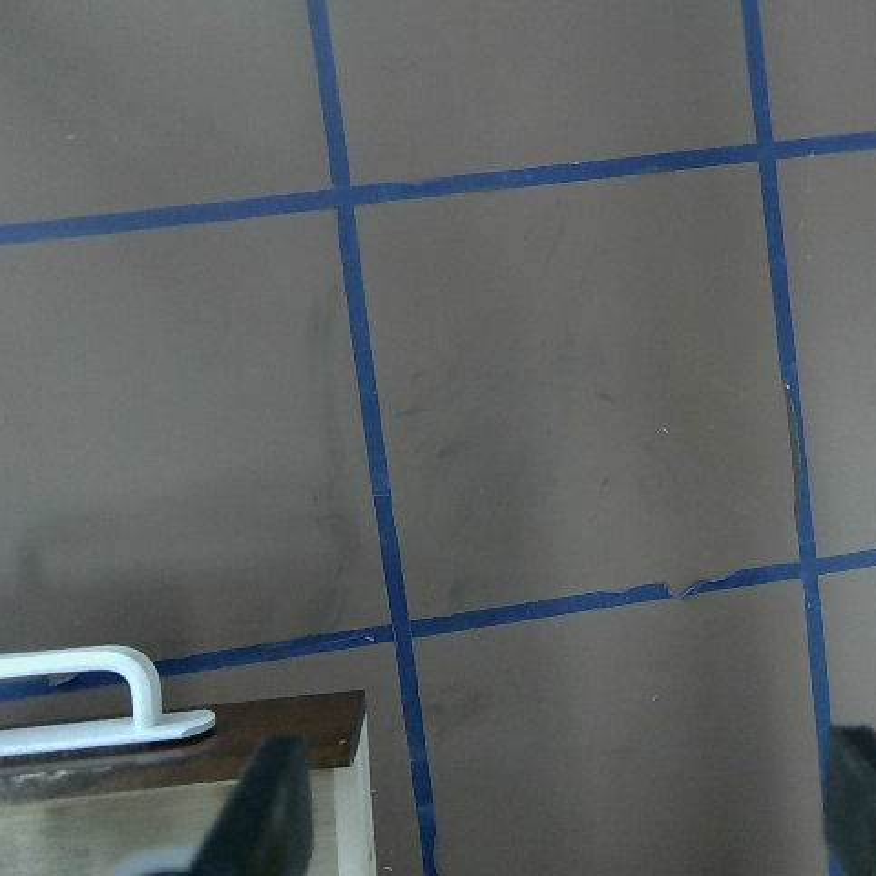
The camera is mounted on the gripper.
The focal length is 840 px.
### Do you know how far the fingertips are from the white handle located at (152, 725), in cm? Leave out the unit.
21.7

